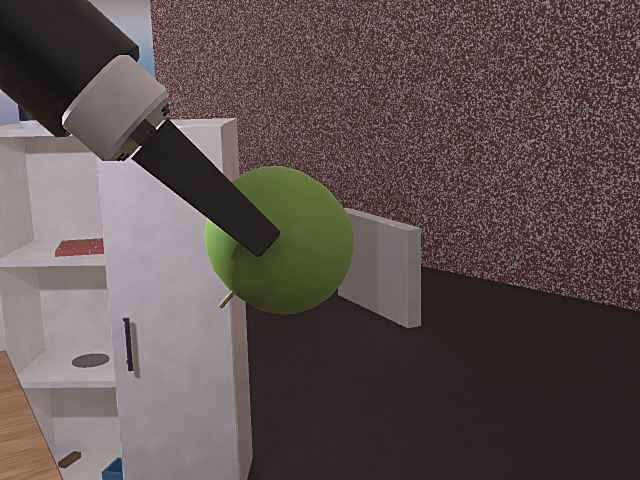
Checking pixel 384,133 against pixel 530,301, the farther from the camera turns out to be pixel 384,133.
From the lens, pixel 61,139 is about 203 cm away.
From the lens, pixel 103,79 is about 33 cm away.
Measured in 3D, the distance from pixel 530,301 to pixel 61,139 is 226 cm.
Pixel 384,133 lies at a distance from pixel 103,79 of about 401 cm.
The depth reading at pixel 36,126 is 187 cm.
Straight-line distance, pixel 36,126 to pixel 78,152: 18 cm.
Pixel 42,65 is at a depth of 36 cm.
